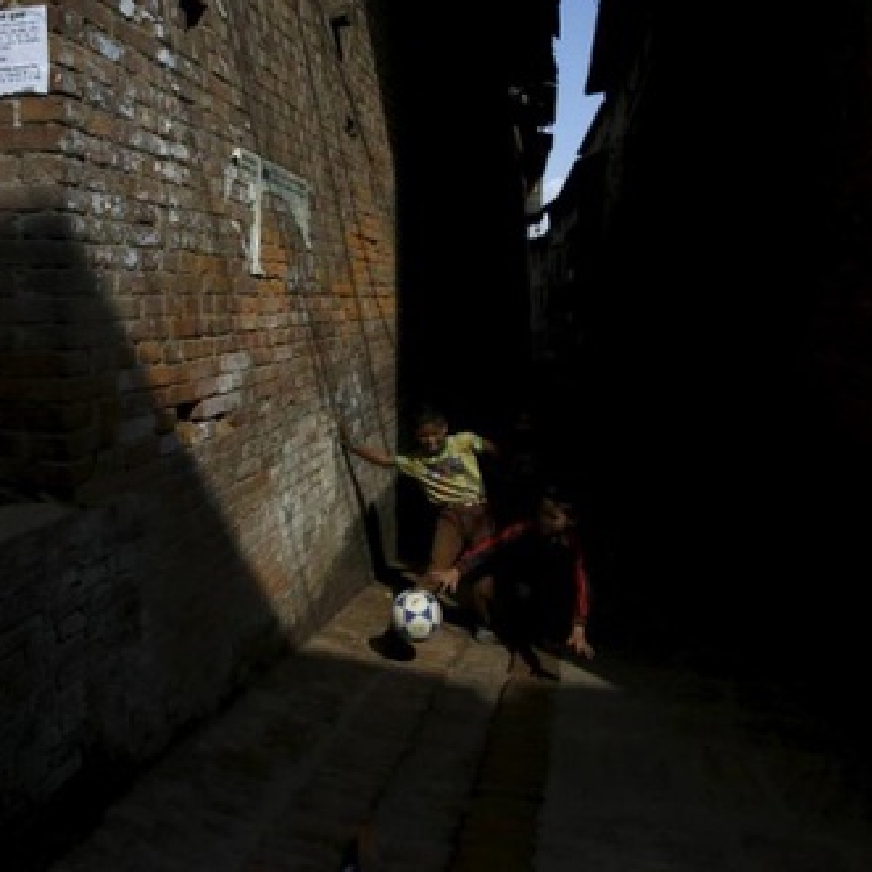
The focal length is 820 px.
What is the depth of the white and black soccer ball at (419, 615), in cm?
509.4
